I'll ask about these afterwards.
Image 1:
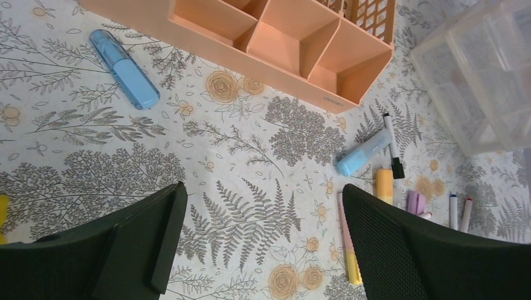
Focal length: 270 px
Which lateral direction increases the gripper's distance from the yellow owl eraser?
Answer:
left
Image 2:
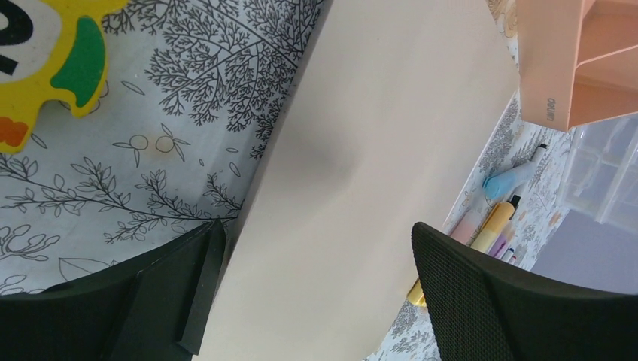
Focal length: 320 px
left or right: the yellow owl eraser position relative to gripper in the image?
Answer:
left
